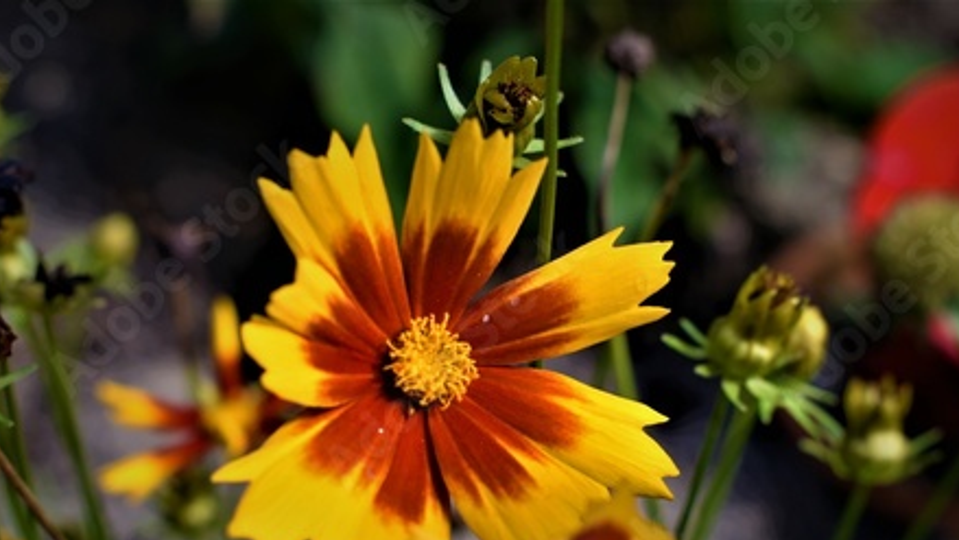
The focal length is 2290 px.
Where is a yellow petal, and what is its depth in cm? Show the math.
Pixel: (569, 302)
Edge pixels: (468, 342), (669, 263)
Apparent span = √((669 - 468)² + (342 - 263)²) = 216 px
Actual span ≈ 2.2 cm
Depth = focal length × actual span / apparent span = 2290 × 2.2 / 216 = 23.3 cm
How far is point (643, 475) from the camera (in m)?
0.222
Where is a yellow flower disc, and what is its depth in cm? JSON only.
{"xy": [431, 364], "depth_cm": 23.5}
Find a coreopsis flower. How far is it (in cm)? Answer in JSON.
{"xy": [437, 368], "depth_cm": 23.4}
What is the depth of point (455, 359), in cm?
23.6
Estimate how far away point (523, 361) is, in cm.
23.6
